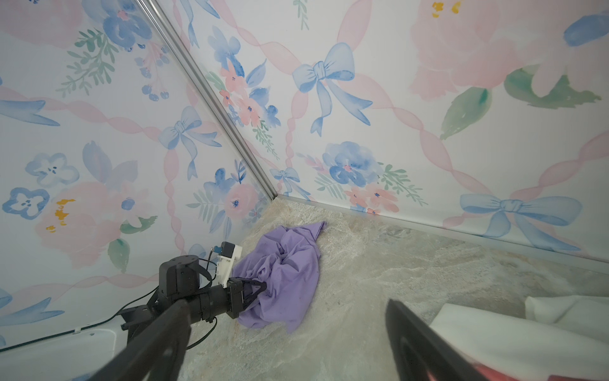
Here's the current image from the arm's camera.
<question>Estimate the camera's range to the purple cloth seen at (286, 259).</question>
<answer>roughly 56.6 cm</answer>
